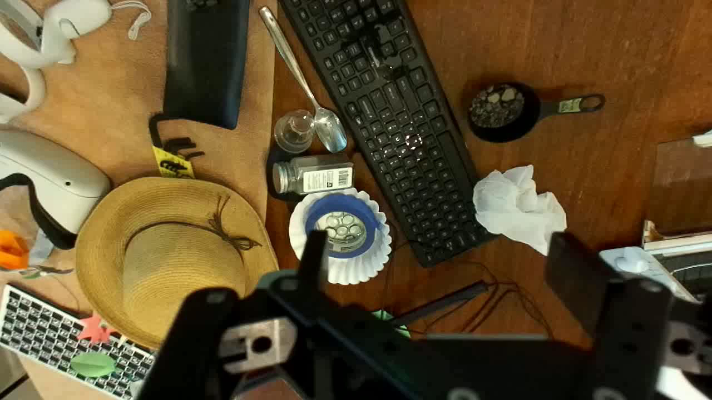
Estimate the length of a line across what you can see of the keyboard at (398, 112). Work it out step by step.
True span ≈ 13.5 cm
Endpoints: (353, 136), (442, 89)
Apparent span = √((442 - 353)² + (136 - 89)²) = 101 px
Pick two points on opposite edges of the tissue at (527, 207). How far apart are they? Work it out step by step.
True span ≈ 10.2 cm
Endpoints: (492, 233), (548, 192)
Apparent span = √((548 - 492)² + (233 - 192)²) = 69 px
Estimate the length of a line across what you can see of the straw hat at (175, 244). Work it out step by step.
True span ≈ 28.9 cm
Endpoints: (87, 297), (247, 203)
Apparent span = √((247 - 87)² + (297 - 203)²) = 186 px
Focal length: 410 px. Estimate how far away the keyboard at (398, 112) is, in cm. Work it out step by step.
Distance from the camera = focal length · true span / apparent span = 410 · 13.5 / 101 = 54.8 cm
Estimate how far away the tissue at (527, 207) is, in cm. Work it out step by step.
Distance from the camera = focal length · true span / apparent span = 410 · 10.2 / 69 = 60.6 cm
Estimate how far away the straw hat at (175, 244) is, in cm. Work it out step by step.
Distance from the camera = focal length · true span / apparent span = 410 · 28.9 / 186 = 63.7 cm
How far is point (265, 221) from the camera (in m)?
0.663
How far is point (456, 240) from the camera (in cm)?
63.5
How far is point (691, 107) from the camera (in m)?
0.545
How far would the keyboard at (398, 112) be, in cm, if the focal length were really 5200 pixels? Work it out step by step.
Distance from the camera = focal length · true span / apparent span = 5200 · 13.5 / 101 = 695.0 cm
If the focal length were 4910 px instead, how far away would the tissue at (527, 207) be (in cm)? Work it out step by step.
Distance from the camera = focal length · true span / apparent span = 4910 · 10.2 / 69 = 725.8 cm
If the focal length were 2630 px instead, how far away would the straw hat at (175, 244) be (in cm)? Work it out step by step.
Distance from the camera = focal length · true span / apparent span = 2630 · 28.9 / 186 = 408.6 cm
